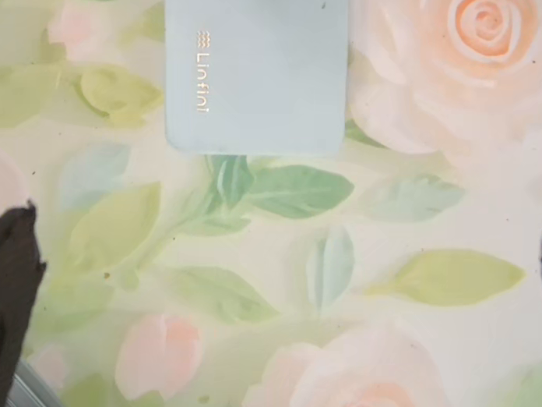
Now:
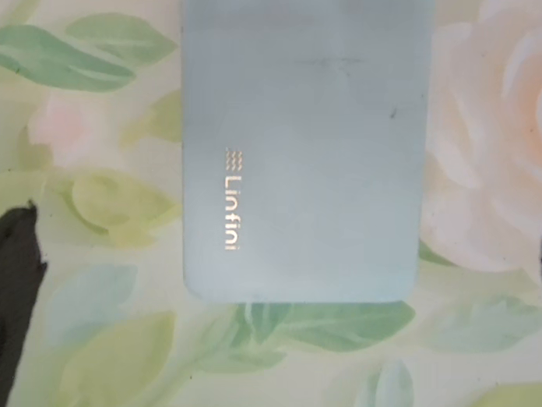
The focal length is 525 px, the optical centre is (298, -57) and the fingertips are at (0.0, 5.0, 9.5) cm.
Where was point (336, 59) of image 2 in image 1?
out of view
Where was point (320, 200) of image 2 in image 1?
[269, 73]
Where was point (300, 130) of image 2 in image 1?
[253, 18]
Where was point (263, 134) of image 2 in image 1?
[227, 22]
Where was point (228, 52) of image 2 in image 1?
out of view
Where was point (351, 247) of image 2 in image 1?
[294, 110]
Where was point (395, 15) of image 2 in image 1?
out of view
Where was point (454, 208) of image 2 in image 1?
[383, 99]
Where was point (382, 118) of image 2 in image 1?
[315, 9]
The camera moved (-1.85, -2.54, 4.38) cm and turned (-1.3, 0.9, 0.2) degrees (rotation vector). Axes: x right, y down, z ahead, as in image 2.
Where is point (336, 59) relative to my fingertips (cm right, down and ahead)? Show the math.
In image 1: out of view, so can't triangulate
Estimated depth ≈ 13.3 cm
Right of the camera = (x − centre x) × depth ÷ focal length = (336 − 298) × 13.3 ÷ 525 = 1.0 cm
Down from the camera = (y − centre y) × depth ÷ focal length = (59 − (-57)) × 13.3 ÷ 525 = 2.9 cm
Offset = (right, down, depth) − fingertips = (1.0, 2.9, 13.3) − (0.0, 5.0, 9.5) = (1.0, -2.1, 3.8) cm
Would closing now pinch that exact spot? no
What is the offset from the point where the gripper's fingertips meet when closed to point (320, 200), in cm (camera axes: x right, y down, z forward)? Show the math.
In image 1: (269, 73)
Lens distortion: small
Without the rotation = (269, 73) rotated by (1.3, -0.9, -0.2) degrees = (261, 61)
Shift in y = 61 − 200 = -139 px
Pixels from centre = 61 − (-57) = 118 px
Depth = (focal length × move down − pixels from centre × move ahead) ÷ shift = (525 × (-2.54) − 118 × 4.38) ÷ (-139) = (-1333.5 − 516.84) ÷ (-139) = -1850.34 ÷ (-139) = 13.3 cm
Right of the camera ≈ 0.6 cm
Down from the camera ≈ 6.1 cm
Offset = (right, down, depth) − fingertips = (0.6, 6.1, 13.3) − (0.0, 5.0, 9.5) = (0.6, 1.1, 3.8) cm
Would closing now pinch that exact spot? no
